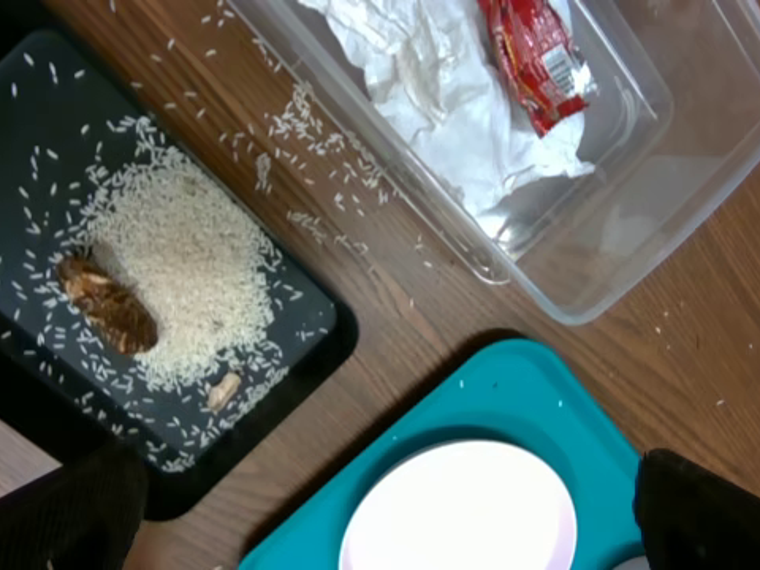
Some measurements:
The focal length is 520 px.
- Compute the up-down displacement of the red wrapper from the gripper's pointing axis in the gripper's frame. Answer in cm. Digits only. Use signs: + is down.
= -5.4
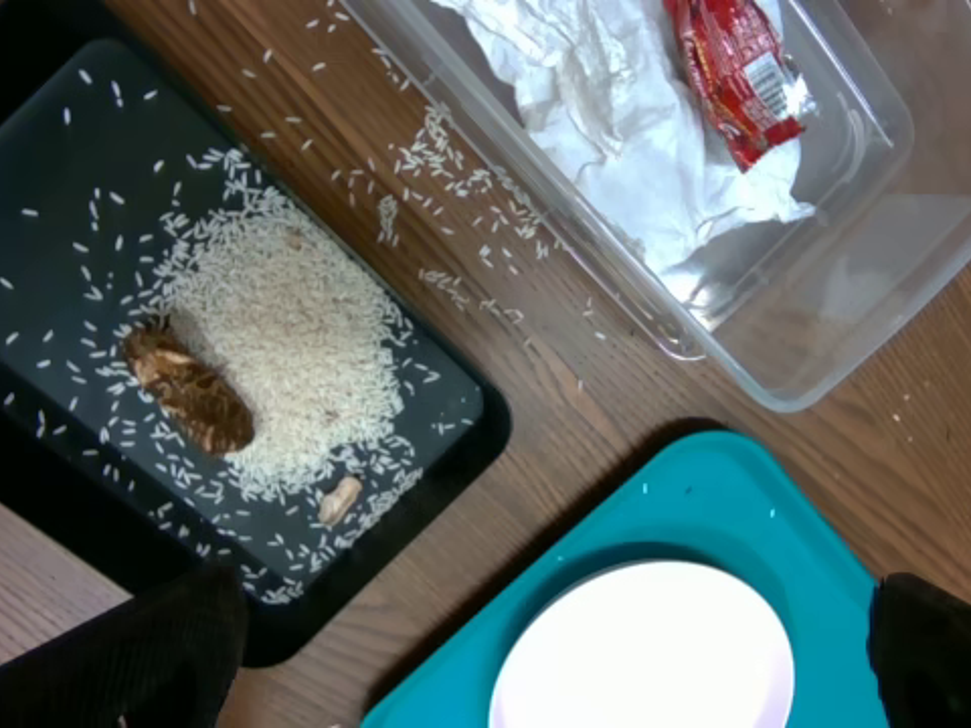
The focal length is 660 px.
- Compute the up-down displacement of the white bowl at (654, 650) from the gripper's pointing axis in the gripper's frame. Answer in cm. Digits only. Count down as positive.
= 25.3
